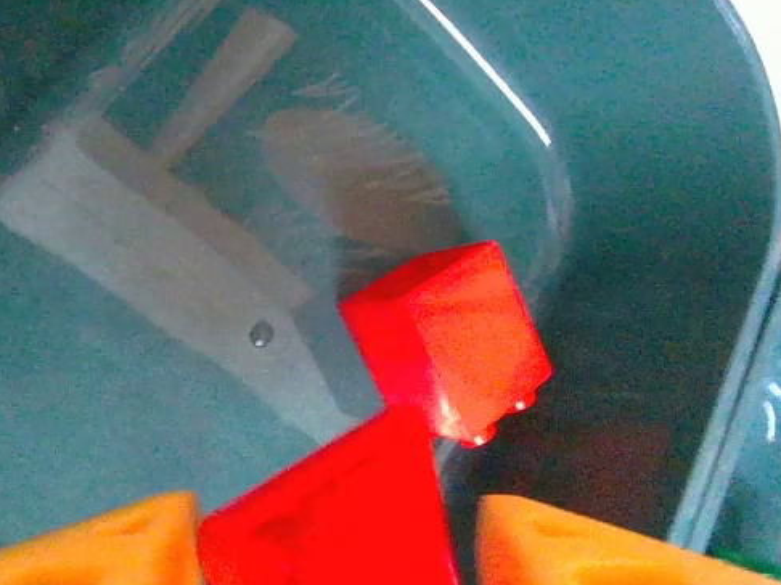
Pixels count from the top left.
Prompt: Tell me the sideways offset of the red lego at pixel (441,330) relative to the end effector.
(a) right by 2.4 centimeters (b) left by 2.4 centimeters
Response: a

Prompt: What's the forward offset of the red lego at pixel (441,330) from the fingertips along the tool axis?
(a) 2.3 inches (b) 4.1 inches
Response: a

